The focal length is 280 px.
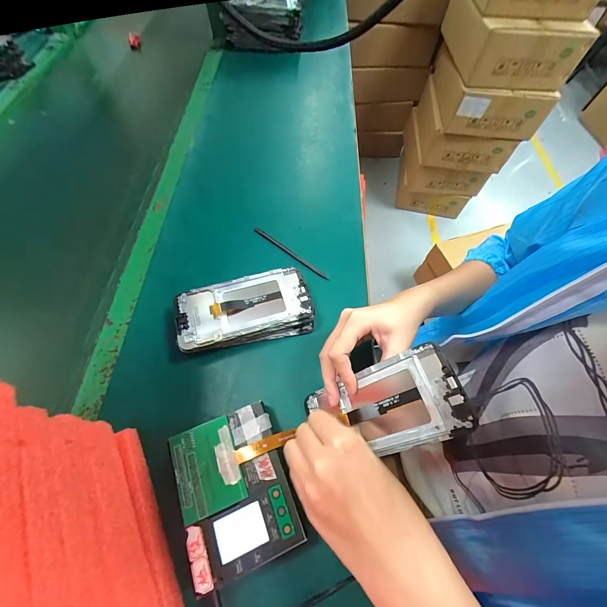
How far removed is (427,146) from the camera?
1145 millimetres

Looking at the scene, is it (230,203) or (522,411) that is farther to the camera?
(230,203)

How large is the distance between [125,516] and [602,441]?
367 mm

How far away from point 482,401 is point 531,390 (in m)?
0.06

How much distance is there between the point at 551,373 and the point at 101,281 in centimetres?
104.1

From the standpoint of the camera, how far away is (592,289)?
19.1 cm

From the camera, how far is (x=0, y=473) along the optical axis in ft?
0.49

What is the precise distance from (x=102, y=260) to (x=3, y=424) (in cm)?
80.4

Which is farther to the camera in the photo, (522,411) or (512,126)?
(512,126)

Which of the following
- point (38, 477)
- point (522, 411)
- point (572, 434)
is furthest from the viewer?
point (522, 411)

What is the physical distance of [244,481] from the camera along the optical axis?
262 mm

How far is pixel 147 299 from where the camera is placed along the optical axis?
0.38 m

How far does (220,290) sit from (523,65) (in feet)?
3.80

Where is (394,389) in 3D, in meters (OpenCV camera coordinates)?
(0.083, 0.078, 0.258)

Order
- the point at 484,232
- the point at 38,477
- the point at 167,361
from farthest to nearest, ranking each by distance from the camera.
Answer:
the point at 484,232 → the point at 167,361 → the point at 38,477

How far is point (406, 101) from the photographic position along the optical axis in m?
1.37

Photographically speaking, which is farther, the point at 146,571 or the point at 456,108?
the point at 456,108

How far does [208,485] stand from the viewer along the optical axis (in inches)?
10.22

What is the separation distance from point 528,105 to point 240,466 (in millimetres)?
1334

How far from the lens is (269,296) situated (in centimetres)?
35.3

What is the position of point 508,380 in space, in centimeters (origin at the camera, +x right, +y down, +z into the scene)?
(18.7, 7.1, 26.0)

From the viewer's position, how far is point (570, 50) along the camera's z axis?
0.82 meters

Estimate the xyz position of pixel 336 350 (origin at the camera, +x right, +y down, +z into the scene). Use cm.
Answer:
(3.2, 4.5, 27.1)
